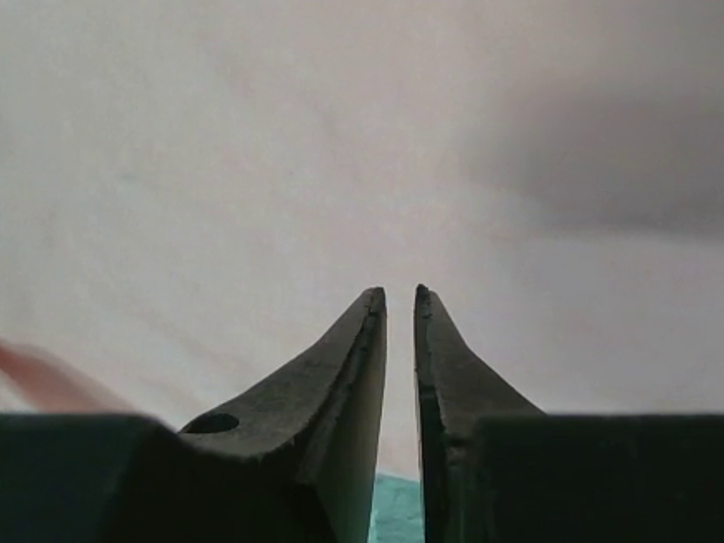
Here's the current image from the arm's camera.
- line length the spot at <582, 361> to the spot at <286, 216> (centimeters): 11
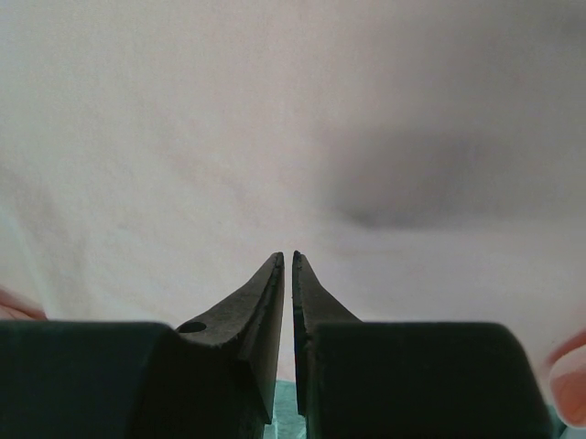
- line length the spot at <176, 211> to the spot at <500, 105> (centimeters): 16
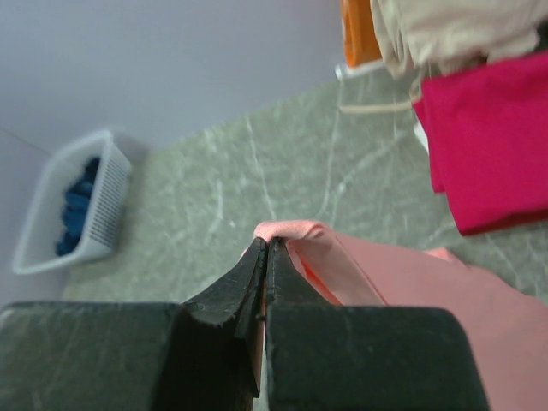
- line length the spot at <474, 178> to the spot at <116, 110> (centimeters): 77
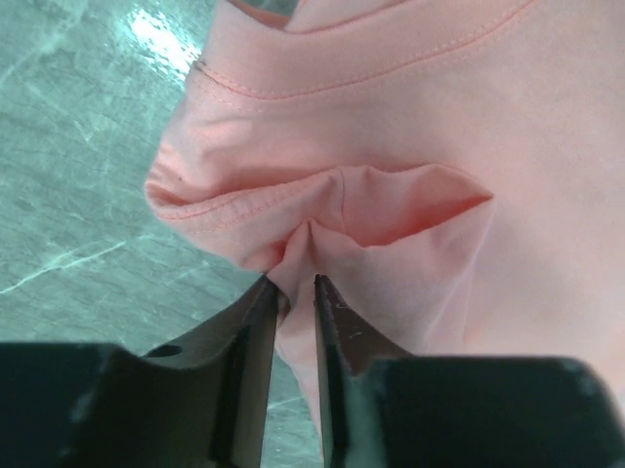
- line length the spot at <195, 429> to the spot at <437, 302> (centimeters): 11
